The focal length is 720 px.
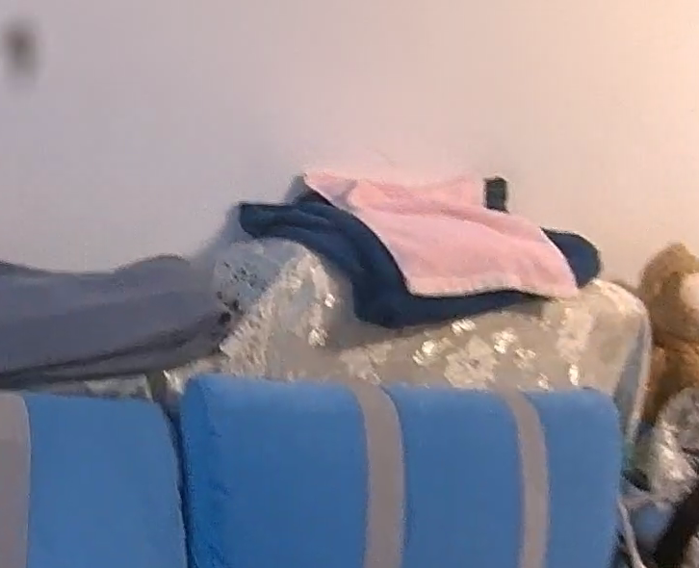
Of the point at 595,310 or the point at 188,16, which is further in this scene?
the point at 595,310

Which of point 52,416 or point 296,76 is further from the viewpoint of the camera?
point 296,76

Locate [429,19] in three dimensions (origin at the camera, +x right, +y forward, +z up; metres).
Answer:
(0.131, 1.004, 0.391)

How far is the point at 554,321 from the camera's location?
956mm

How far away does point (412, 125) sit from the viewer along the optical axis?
102.2cm

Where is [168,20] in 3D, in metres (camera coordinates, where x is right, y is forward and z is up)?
(-0.207, 0.827, 0.335)

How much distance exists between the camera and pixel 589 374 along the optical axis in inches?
39.81

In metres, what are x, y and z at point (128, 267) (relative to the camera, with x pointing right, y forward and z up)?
(-0.241, 0.761, 0.022)

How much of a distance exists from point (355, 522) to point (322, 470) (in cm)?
6.3

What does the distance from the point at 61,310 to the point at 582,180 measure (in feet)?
2.978

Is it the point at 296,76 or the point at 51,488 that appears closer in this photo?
the point at 51,488

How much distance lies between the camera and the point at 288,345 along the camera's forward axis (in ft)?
2.476

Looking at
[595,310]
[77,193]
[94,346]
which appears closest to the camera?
[94,346]

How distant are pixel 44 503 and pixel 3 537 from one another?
0.148ft

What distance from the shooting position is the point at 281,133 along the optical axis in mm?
926

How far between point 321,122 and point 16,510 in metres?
0.646

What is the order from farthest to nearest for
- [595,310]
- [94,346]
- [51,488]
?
1. [595,310]
2. [94,346]
3. [51,488]

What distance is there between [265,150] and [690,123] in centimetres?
93.1

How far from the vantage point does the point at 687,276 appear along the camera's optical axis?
117.9cm

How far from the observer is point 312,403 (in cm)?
67.9

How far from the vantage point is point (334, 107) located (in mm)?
958

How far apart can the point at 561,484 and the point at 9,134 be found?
77.1 cm

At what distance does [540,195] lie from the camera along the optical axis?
3.822 feet
